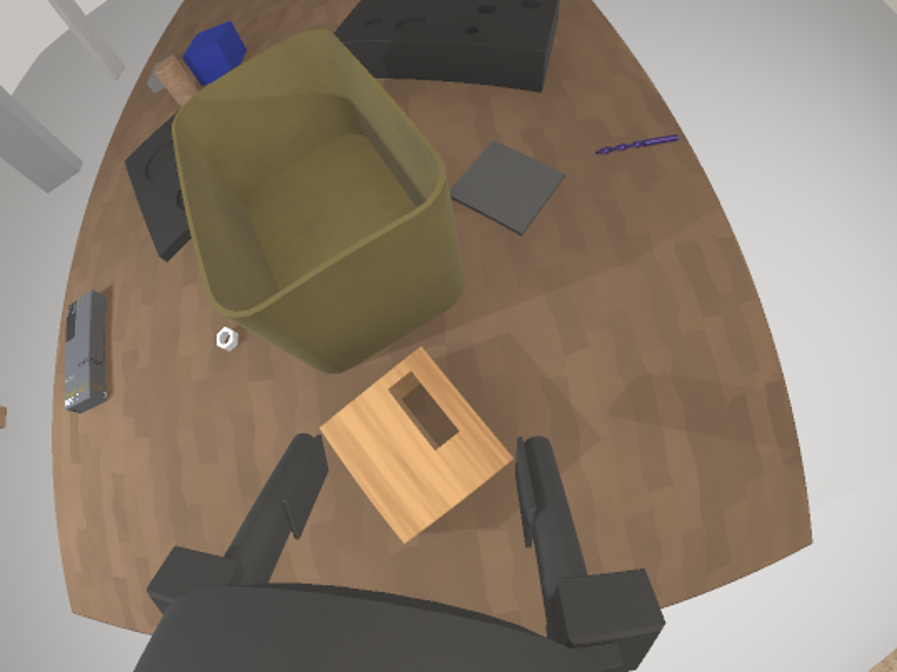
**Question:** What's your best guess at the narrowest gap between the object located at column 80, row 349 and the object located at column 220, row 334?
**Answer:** 0.124 m.

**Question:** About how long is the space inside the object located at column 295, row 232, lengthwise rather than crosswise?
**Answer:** 0.162 m.

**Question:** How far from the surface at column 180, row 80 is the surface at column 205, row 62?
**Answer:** 0.031 m.

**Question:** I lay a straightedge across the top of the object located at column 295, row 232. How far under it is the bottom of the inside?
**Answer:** 0.095 m.

